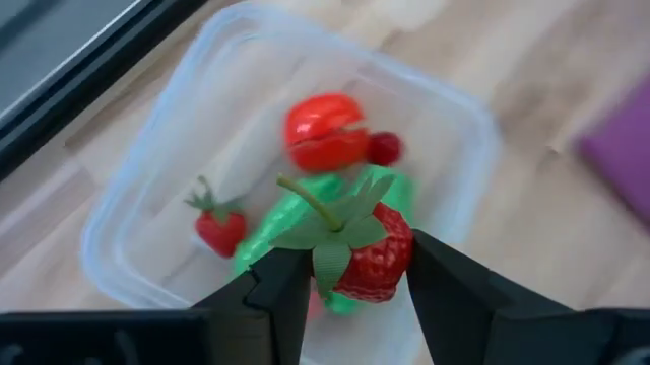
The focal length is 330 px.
Would a right-to-left scan of this photo reach the small red round toy fruit at (326, 133) before the strawberry at (219, 224)?

yes

If a scanner bar swept this photo starting at its right side, which would it pass over later, the small red round toy fruit at (326, 133) or the strawberry at (219, 224)?

the strawberry

If y coordinates were measured upward from the bottom edge of the photo, which of the small red round toy fruit at (326, 133) or the strawberry at (219, 224) would have the smaller y?

the strawberry

